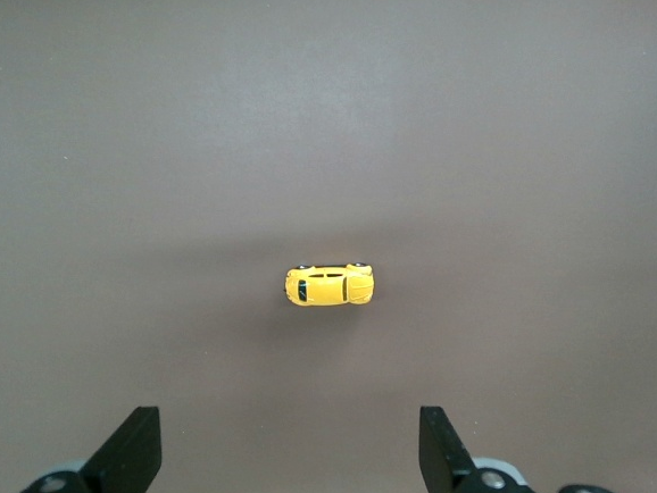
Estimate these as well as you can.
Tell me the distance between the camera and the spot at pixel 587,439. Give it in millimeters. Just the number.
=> 609
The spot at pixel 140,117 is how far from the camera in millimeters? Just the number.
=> 497
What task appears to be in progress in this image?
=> Possibly preparing to grasp an object.
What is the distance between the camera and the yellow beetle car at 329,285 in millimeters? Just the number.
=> 511
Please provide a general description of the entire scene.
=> The image shows a small yellow toy car resting on a plain, greyish-brown surface, viewed from above. Two dark gripper fingers extend into view from the lower left and lower right. No other distinct objects are visible on the surface.
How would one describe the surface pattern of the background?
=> Plain, with a few tiny pale specks.
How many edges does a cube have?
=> Twelve edges.
